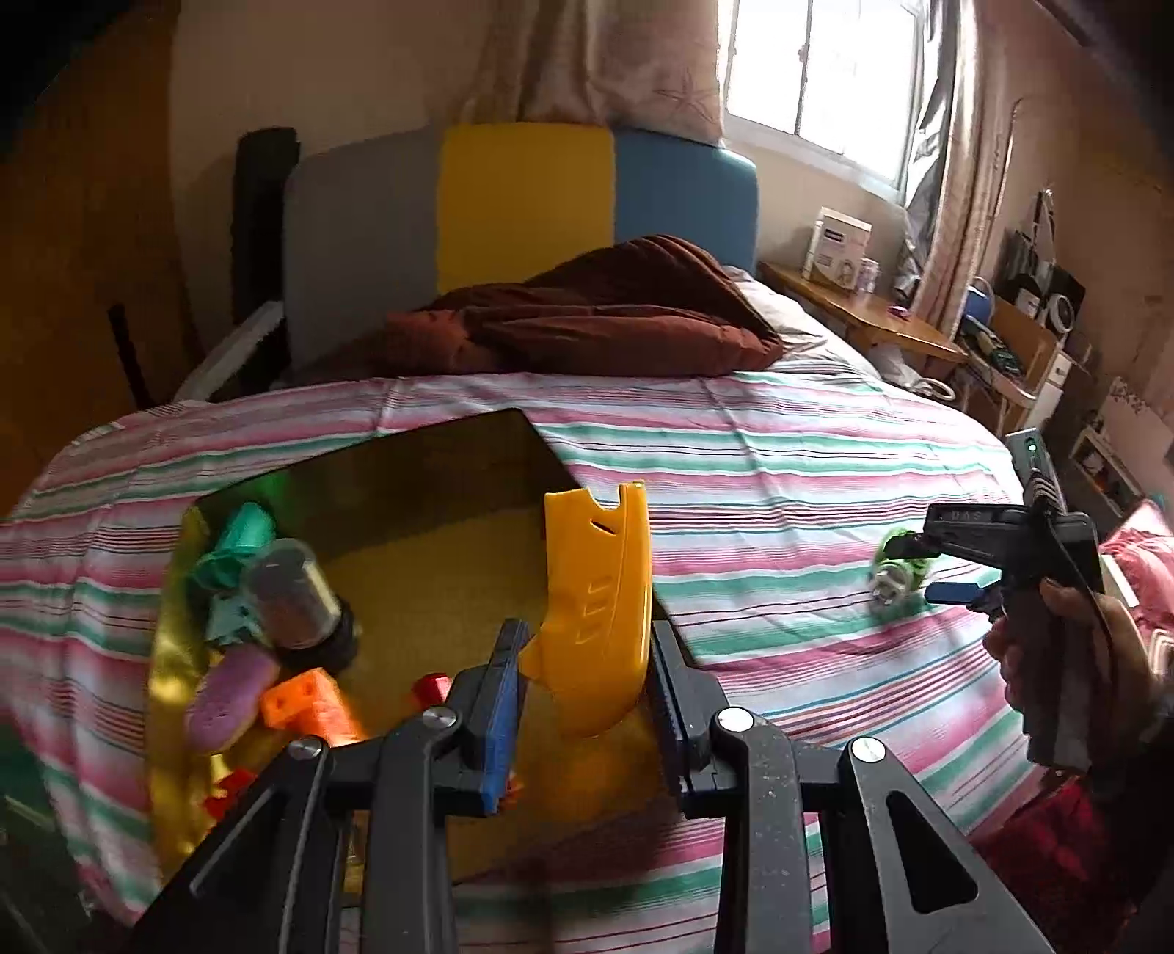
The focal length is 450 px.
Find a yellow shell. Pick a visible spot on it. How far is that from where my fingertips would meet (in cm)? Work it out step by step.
Where the fingertips would meet: pixel (581, 630), depth ≈ 13.1 cm
Yellow shell: pixel (599, 610), depth ≈ 10.5 cm
Forward = object depth - fingertip depth = 10.5 - 13.1 = -2.6 cm
Right of the fingertips ≈ 0.4 cm
Down from the fingertips ≈ -1.2 cm
Distance = √(forward² + right² + down²) = √((-2.6)² + 0.4² + (-1.2)²) = 2.9 cm
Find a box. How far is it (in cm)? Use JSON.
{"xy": [412, 470], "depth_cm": 32.6}
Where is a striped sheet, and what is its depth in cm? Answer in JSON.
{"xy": [771, 470], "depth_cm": 39.8}
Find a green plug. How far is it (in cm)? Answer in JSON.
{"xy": [896, 569], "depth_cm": 28.4}
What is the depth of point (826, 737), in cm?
21.2
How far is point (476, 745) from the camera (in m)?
0.070
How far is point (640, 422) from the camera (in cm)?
43.0
